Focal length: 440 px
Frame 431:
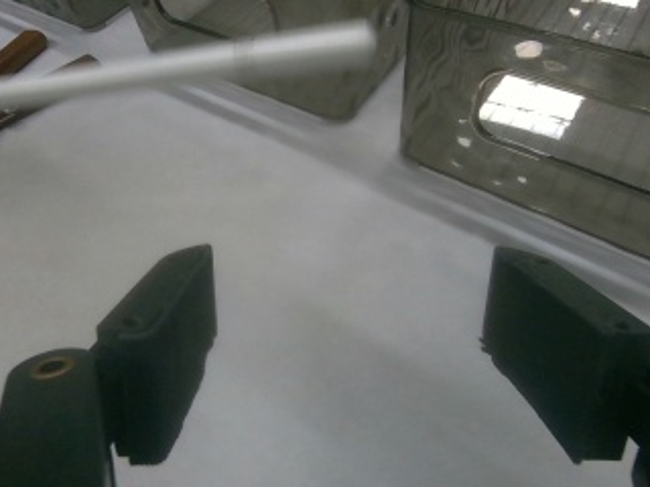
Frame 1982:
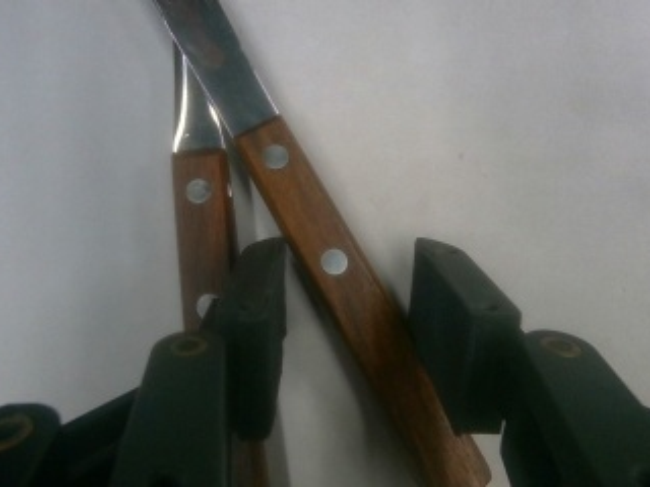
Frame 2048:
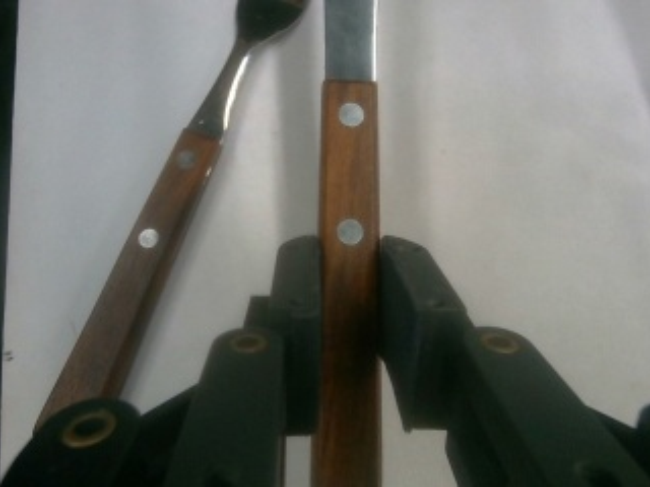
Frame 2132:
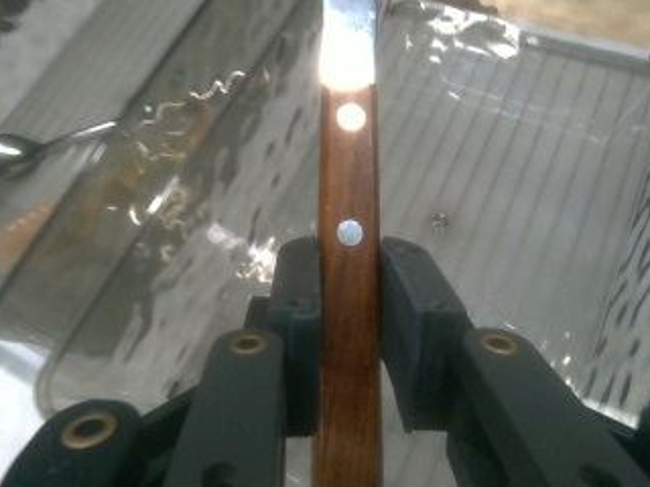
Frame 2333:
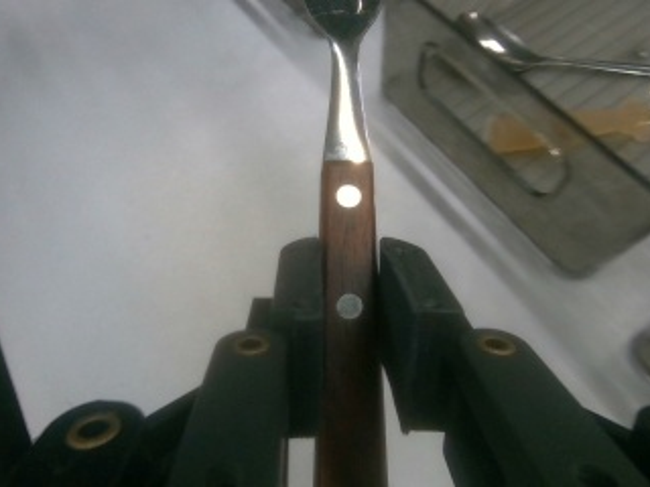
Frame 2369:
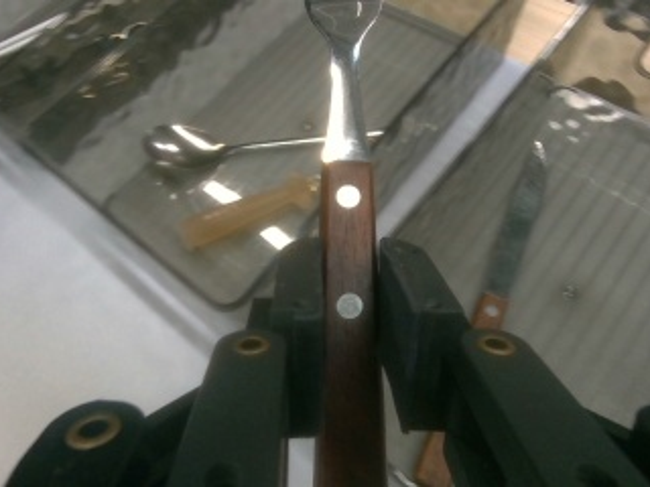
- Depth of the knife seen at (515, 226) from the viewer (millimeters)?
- Roughly 256mm from the viewpoint.
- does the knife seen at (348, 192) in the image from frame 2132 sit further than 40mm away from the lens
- yes
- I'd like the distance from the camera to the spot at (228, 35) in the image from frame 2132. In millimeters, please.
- Depth: 188mm.
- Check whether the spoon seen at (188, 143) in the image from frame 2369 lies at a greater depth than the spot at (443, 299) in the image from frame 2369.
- yes
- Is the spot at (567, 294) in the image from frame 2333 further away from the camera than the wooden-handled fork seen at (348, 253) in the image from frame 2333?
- yes
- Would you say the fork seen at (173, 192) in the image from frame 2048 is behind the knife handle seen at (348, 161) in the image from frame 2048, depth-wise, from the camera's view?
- yes
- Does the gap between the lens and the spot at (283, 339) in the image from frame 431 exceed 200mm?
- no
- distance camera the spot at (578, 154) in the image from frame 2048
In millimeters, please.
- Depth: 151mm.
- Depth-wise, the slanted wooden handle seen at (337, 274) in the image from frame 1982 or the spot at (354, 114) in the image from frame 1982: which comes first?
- That would be the slanted wooden handle seen at (337, 274) in the image from frame 1982.
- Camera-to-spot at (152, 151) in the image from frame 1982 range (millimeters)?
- It's about 112mm away.
